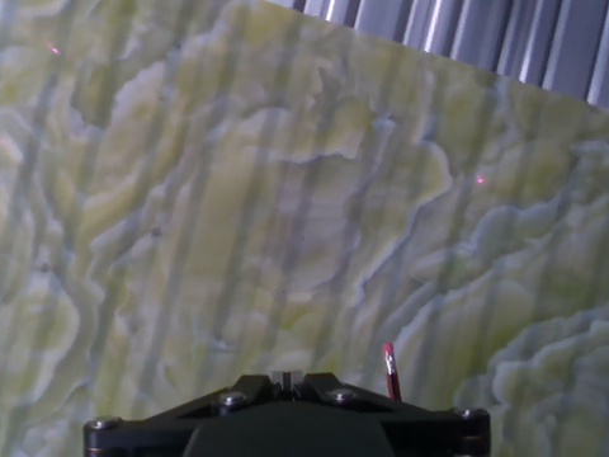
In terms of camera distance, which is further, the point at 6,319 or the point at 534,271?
the point at 534,271

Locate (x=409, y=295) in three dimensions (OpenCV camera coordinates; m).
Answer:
(0.079, 0.050, 0.435)

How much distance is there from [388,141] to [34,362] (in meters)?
0.301

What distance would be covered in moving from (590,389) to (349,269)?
0.212 meters

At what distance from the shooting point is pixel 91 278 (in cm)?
40.9

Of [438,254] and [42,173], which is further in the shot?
[438,254]

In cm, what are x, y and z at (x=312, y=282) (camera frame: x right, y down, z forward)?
(0.6, 4.0, 42.7)

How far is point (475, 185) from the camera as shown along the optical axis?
0.439 meters

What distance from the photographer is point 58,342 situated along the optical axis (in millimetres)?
407

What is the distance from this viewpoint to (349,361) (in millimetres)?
432

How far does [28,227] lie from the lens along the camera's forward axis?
403mm

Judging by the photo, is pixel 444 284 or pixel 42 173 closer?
pixel 42 173

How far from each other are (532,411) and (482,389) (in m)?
0.044

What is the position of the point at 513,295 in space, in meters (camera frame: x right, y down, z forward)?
(0.160, 0.051, 0.444)

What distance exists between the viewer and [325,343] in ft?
1.408

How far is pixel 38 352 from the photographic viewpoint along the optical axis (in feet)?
1.332

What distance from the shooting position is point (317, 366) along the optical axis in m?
0.428

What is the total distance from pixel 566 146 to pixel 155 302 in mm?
334

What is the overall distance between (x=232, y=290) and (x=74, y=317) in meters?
0.113

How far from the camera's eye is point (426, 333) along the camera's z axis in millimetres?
437

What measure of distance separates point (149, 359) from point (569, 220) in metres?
0.335
